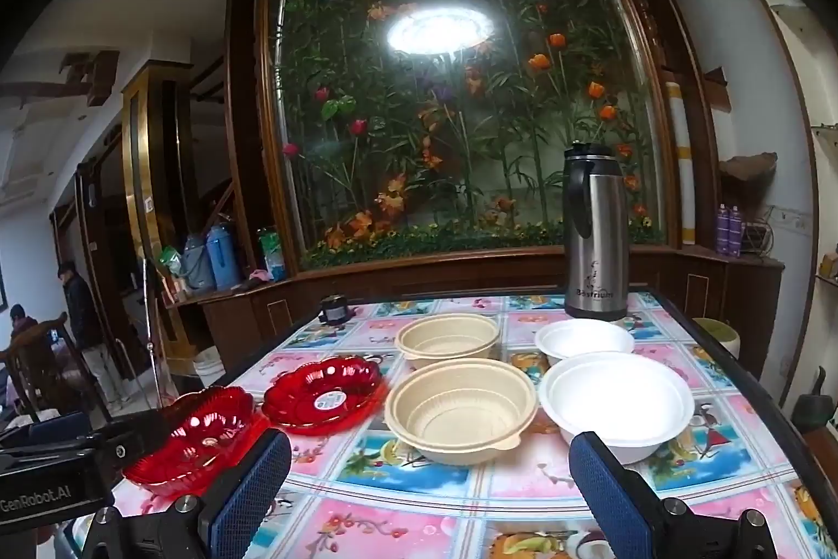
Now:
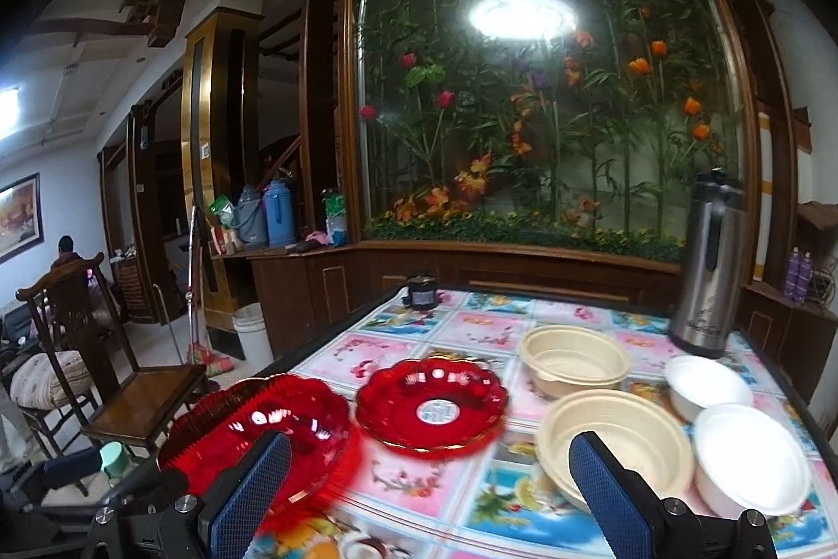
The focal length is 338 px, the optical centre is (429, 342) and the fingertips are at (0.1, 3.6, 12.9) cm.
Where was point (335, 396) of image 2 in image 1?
[247, 397]
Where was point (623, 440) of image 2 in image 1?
[484, 401]
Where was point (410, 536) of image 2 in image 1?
[294, 491]
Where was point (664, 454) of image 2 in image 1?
[519, 405]
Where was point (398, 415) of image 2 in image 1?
[300, 407]
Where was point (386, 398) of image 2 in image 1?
[288, 394]
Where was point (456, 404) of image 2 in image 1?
[345, 392]
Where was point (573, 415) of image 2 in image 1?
[426, 384]
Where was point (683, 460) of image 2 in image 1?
[529, 405]
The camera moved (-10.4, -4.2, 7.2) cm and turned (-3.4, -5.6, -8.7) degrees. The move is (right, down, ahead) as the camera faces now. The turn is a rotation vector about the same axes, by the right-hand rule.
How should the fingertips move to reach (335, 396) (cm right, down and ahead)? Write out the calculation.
In image 1: (247, 397)
Lens distortion: too large to triangulate
Depth ≈ 32.1 cm
Right of the camera ≈ -9.3 cm
Down from the camera ≈ 5.4 cm
From the fingertips = (right, down, depth) − fingertips = (-9.3, 5.4, 32.1) − (0.1, 3.6, 12.9) = (-9.4, 1.8, 19.2) cm
Would closing now pinch that exact spot? no
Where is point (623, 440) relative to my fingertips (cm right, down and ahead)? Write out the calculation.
In image 1: (484, 401)
Lens distortion: too large to triangulate
Depth ≈ 28.5 cm
Right of the camera ≈ 19.3 cm
Down from the camera ≈ 9.7 cm
From the fingertips = (right, down, depth) − fingertips = (19.3, 9.7, 28.5) − (0.1, 3.6, 12.9) = (19.2, 6.1, 15.6) cm
Would closing now pinch that exact spot? no
